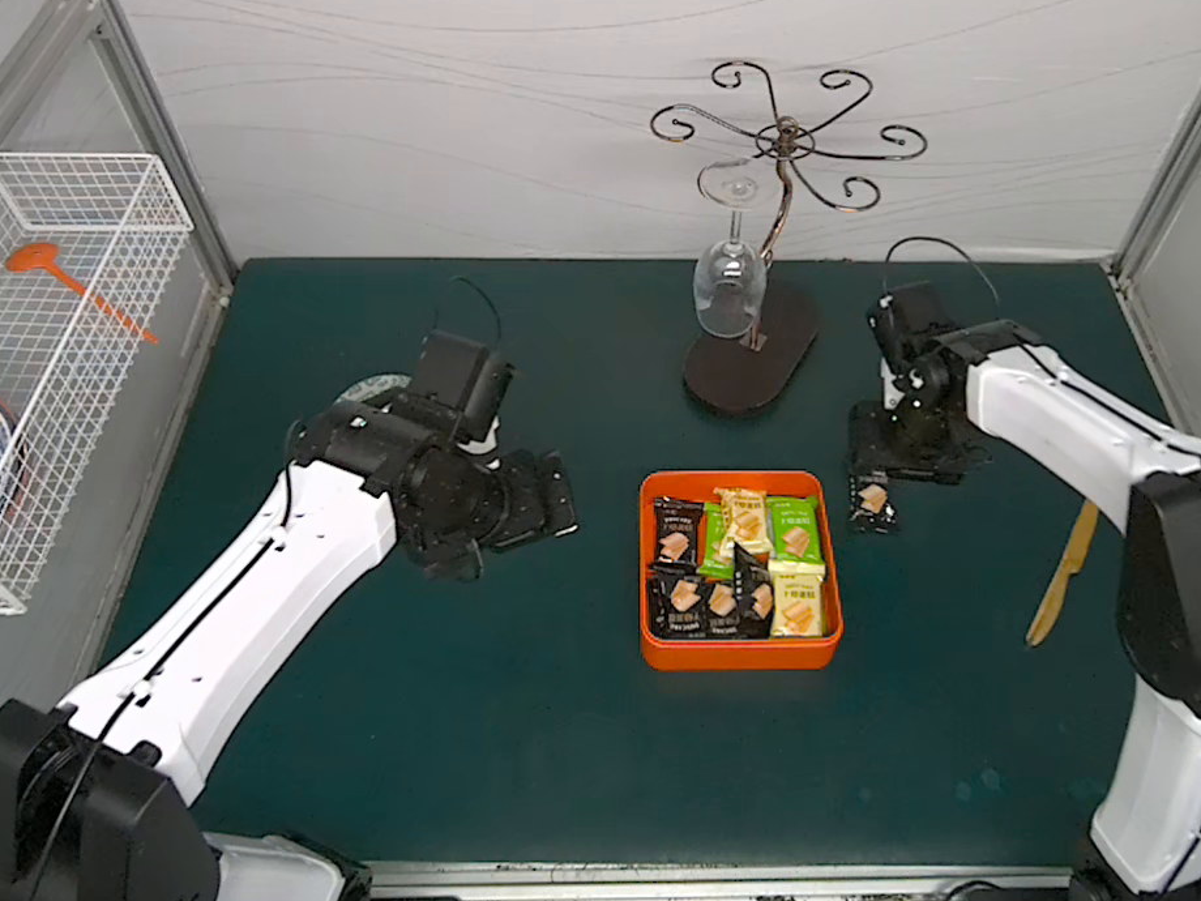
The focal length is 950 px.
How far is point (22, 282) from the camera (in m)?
0.782
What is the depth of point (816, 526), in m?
0.963
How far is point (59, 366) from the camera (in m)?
0.636
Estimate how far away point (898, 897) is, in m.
0.786
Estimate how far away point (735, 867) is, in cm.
81.2
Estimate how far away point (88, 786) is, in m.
0.455
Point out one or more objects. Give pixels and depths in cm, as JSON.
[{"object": "clear wine glass", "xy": [727, 291], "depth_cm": 94.1}, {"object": "orange spatula", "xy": [39, 257], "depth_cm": 79.2}, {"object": "black cookie packet", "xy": [752, 571], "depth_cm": 92.1}, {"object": "green cookie packet", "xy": [793, 522], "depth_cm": 96.7}, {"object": "black cookie packet in box", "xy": [678, 600], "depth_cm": 90.6}, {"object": "metal glass holder stand", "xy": [789, 334], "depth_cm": 114.7}]
